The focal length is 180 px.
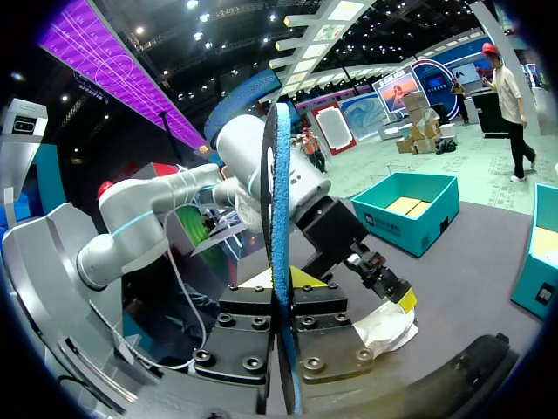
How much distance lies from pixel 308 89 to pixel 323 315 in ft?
31.005

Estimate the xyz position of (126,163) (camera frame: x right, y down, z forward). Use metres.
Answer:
(-5.338, -1.274, 4.556)

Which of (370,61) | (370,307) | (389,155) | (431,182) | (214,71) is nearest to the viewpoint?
(370,307)

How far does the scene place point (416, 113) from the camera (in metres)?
2.976

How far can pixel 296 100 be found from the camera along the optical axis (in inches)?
310.45

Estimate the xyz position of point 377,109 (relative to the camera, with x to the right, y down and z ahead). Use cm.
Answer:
(431.8, -416.2, 690.1)

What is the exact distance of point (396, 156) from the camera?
157.70 inches

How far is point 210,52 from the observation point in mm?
4491

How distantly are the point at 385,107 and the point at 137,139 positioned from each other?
10123 mm

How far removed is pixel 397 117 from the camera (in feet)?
19.470

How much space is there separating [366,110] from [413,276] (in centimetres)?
870.2

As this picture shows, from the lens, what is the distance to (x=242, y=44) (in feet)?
15.531

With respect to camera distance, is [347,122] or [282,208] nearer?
[282,208]

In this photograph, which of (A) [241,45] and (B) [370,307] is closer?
(B) [370,307]

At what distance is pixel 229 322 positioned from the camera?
0.066m

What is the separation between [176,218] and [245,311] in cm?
536.5

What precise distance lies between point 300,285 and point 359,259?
0.407 feet

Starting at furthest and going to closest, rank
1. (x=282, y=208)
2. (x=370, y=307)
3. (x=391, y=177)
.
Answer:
(x=391, y=177) > (x=370, y=307) > (x=282, y=208)

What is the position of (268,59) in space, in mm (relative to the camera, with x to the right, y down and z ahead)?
(-587, -5838, 6029)

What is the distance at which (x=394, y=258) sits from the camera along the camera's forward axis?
500 millimetres

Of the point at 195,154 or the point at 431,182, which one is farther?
the point at 195,154

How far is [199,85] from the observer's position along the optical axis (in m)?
5.949

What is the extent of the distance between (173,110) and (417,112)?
27.526ft
